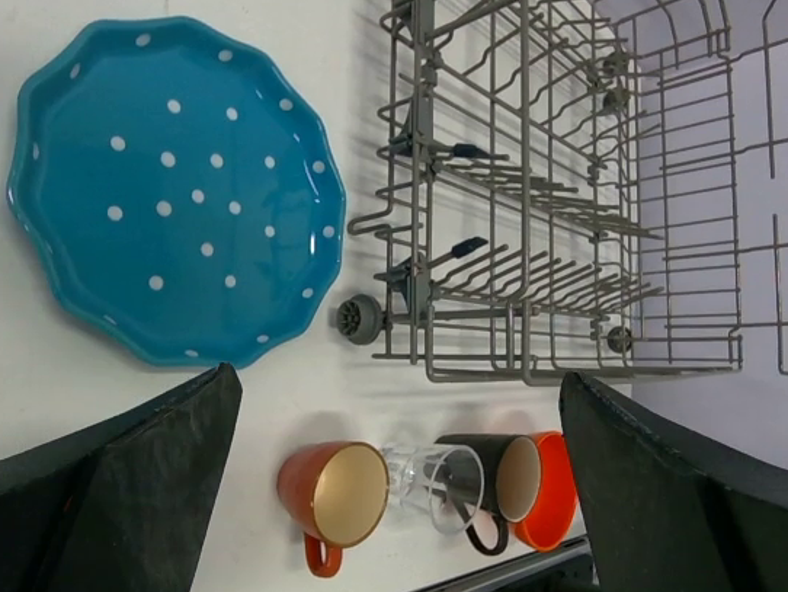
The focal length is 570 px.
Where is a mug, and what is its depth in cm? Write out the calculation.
Pixel: (332, 483)
Opposite edges: (317, 444), (358, 541)
Apparent size = √((358 − 317)² + (541 − 444)²) = 105 px
True size ≈ 6.7 cm
Distance from the camera = focal length × true size ÷ apparent size = 570 × 6.7 ÷ 105 = 36.4 cm
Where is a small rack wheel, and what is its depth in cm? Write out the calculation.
Pixel: (361, 312)
Opposite edges: (359, 294), (359, 344)
Apparent size = 344 − 294 = 50 px
True size ≈ 3.4 cm
Distance from the camera = focal length × true size ÷ apparent size = 570 × 3.4 ÷ 50 = 38.8 cm
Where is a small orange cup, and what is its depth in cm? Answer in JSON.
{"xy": [543, 530], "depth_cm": 54.8}
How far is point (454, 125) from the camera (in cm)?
51.8
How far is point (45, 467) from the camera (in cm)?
8.2
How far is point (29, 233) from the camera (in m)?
0.256
